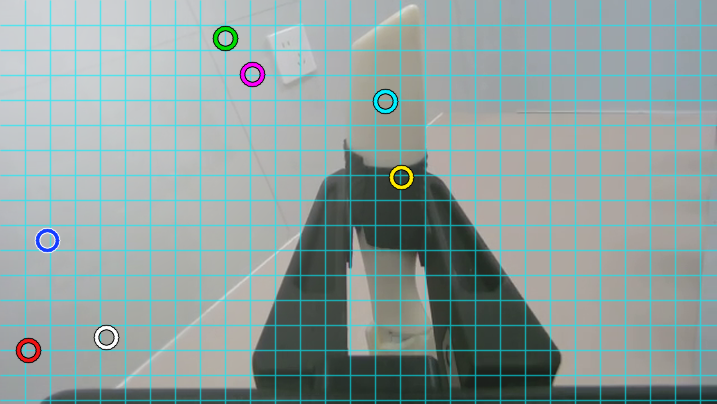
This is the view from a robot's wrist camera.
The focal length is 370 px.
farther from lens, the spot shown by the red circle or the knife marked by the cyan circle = spot shown by the red circle
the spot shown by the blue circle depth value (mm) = 454
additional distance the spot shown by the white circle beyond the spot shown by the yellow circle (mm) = 417
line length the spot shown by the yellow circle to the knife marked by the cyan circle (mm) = 20
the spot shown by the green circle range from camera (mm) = 599
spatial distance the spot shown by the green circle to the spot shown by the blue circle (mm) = 388
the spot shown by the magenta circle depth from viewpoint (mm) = 649
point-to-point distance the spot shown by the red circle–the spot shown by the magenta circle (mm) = 506
